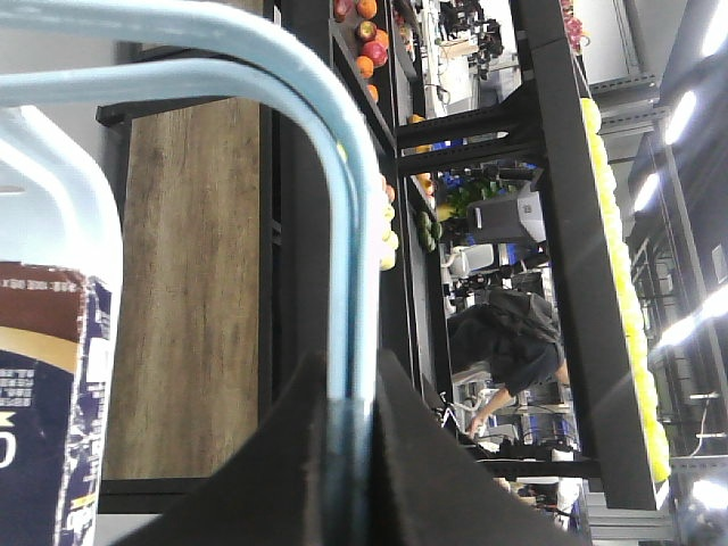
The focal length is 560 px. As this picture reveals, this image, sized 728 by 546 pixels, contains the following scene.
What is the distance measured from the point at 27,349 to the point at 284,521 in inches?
7.26

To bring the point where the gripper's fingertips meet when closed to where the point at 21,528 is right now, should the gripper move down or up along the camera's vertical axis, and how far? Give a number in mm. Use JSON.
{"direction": "down", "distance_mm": 66}

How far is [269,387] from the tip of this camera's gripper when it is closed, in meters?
1.160

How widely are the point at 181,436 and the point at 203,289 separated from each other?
337mm

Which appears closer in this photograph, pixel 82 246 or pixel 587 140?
pixel 82 246

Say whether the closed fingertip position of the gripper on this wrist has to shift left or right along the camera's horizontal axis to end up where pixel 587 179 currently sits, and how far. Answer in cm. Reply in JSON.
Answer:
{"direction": "right", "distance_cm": 60.7}

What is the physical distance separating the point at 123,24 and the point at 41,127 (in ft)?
0.464

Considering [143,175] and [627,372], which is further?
[143,175]

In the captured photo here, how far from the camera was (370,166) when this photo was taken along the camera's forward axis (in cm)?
11.2

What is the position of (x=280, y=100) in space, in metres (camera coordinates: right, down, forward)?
(-0.013, -0.028, 0.107)

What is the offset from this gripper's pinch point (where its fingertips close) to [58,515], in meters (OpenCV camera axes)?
(-0.104, 0.066, 0.082)

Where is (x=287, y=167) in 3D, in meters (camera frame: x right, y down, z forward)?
(-0.155, -0.197, 1.386)

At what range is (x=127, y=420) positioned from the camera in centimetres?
132.3

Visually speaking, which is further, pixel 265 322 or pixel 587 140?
pixel 587 140

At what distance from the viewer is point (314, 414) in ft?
0.290

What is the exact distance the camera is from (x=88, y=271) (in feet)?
0.781

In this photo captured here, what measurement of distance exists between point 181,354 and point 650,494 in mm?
1089

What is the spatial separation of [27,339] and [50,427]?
33 millimetres

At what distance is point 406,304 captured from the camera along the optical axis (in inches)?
74.27

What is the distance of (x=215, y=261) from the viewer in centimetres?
138.0

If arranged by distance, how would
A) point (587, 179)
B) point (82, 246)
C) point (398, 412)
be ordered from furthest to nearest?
point (587, 179) > point (82, 246) > point (398, 412)

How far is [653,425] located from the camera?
1.249 metres

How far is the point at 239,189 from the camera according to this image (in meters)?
1.418

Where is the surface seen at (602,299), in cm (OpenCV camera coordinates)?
(60.9, 12.6, 136.6)

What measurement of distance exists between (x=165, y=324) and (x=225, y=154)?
18.04 inches

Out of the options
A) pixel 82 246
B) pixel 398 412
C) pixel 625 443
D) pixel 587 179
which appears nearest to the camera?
pixel 398 412

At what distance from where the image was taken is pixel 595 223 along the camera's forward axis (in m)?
1.412
